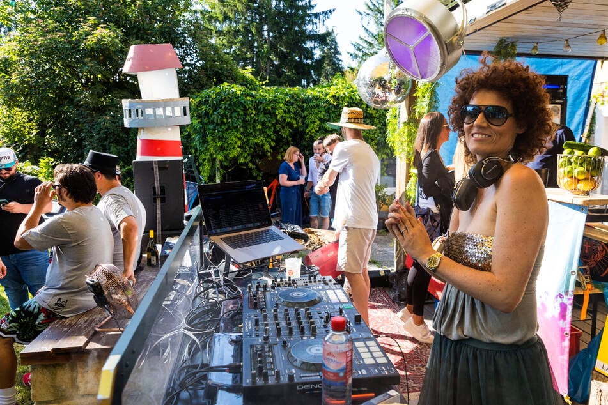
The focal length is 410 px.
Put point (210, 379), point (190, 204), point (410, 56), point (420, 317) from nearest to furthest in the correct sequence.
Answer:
point (210, 379)
point (410, 56)
point (420, 317)
point (190, 204)

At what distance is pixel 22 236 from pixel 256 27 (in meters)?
23.2

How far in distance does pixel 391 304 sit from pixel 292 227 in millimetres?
1428

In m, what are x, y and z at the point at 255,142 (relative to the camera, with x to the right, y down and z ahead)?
(-1.01, -1.24, 8.59)

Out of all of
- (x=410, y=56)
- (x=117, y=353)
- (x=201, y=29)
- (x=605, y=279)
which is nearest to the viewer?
(x=117, y=353)

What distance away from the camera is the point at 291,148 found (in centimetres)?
691

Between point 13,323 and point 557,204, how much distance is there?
3.72m

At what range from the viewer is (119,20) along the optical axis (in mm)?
13109

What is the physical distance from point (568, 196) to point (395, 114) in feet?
9.21

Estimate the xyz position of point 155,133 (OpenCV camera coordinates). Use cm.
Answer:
(-124, -57, 344)

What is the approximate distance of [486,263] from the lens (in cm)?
129

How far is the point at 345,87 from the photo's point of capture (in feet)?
28.9

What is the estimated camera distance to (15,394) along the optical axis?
9.73 ft

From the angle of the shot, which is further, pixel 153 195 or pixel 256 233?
pixel 153 195

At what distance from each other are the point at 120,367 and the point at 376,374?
0.80 metres

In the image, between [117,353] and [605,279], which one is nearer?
[117,353]

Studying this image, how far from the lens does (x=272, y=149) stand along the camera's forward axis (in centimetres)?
891

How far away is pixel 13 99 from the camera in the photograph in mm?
11719

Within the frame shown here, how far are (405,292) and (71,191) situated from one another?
3.34 metres

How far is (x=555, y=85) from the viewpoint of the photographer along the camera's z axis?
497 centimetres

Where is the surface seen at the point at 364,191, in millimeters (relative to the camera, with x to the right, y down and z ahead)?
(510, -90, 3510)

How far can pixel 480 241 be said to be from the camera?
52.4 inches

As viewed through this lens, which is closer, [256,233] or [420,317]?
[256,233]
